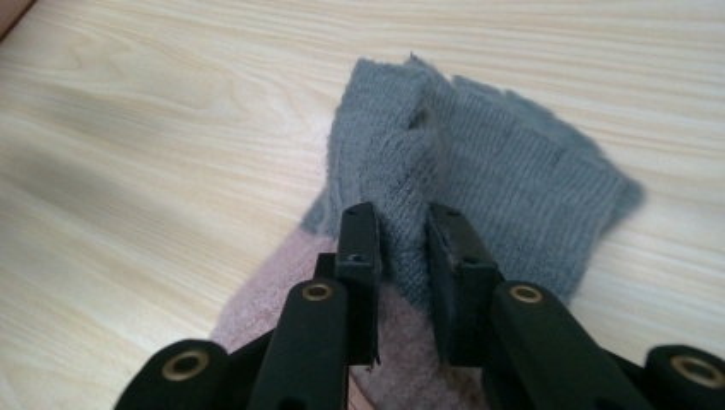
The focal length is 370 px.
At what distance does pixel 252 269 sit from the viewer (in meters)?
0.17

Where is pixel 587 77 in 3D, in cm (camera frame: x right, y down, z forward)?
(10.5, -5.9, 17.2)

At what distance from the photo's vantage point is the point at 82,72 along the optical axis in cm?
25.3

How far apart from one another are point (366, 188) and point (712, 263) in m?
0.14

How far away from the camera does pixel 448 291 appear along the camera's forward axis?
0.248ft

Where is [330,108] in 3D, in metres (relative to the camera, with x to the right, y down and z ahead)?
(-0.017, -0.051, 0.198)

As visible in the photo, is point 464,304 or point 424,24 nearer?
point 464,304

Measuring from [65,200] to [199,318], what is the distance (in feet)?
0.39

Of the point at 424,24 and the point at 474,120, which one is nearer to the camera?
the point at 474,120

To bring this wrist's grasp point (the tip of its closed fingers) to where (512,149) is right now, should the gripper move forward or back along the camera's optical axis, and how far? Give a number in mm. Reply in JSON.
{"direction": "forward", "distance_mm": 29}

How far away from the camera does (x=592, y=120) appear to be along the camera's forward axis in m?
0.16

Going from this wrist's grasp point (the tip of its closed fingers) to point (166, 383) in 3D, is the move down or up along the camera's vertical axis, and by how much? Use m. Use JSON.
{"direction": "down", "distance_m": 0.017}

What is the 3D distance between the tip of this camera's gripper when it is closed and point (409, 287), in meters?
0.02

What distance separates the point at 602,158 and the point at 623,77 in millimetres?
48

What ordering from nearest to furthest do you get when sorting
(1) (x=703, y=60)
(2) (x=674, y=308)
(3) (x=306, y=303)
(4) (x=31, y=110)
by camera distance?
(3) (x=306, y=303)
(2) (x=674, y=308)
(1) (x=703, y=60)
(4) (x=31, y=110)

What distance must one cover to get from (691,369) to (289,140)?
0.18 meters

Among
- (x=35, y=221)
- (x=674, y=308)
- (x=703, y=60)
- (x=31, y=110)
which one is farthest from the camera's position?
(x=31, y=110)

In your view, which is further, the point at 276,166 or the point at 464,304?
the point at 276,166

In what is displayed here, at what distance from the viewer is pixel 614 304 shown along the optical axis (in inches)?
5.41

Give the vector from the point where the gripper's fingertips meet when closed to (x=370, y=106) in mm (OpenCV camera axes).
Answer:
(-7, -33, -12)

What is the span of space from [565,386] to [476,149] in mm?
110

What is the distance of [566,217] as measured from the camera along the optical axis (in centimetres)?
12.7

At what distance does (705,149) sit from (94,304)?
0.934 feet

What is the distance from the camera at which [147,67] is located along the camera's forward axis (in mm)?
240

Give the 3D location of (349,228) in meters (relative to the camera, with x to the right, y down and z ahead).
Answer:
(-0.003, 0.005, 0.082)

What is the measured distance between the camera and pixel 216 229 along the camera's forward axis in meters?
0.18

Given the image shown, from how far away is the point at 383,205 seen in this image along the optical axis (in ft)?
0.30
